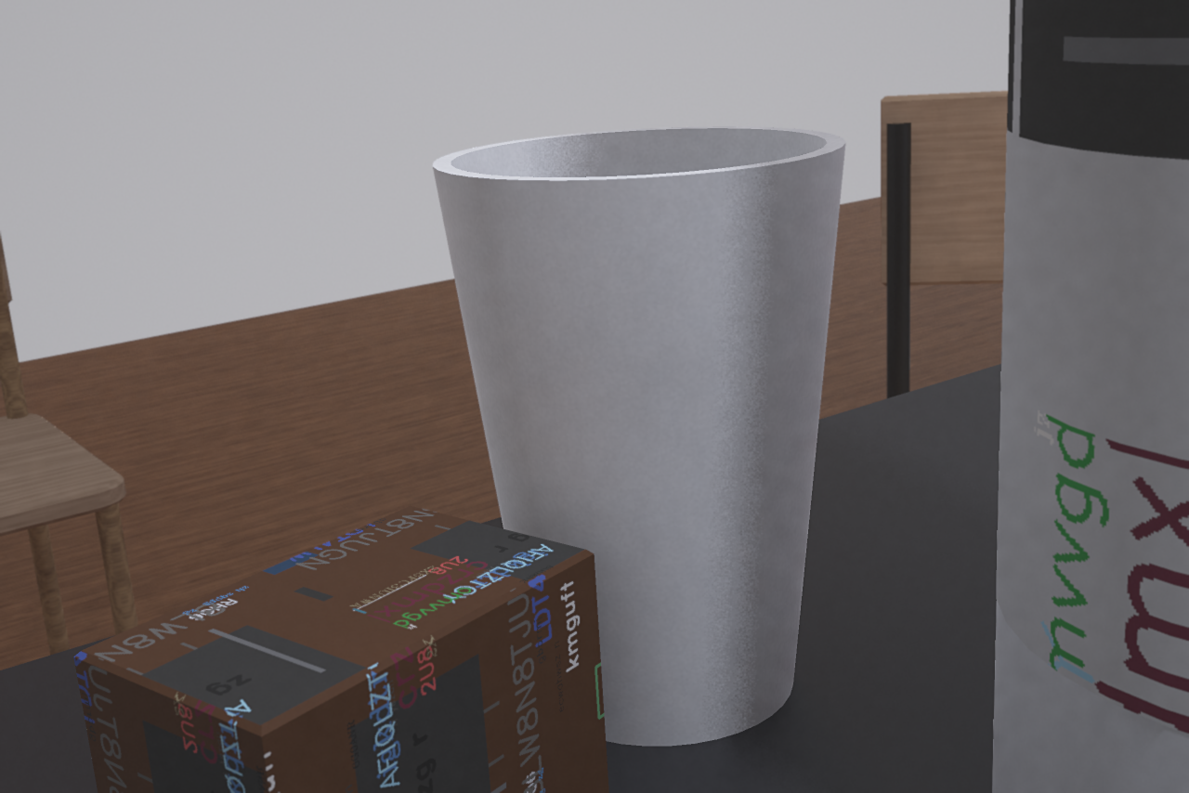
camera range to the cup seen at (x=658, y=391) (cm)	21.8
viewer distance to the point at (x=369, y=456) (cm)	320.2
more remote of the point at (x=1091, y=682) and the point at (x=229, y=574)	point at (x=229, y=574)
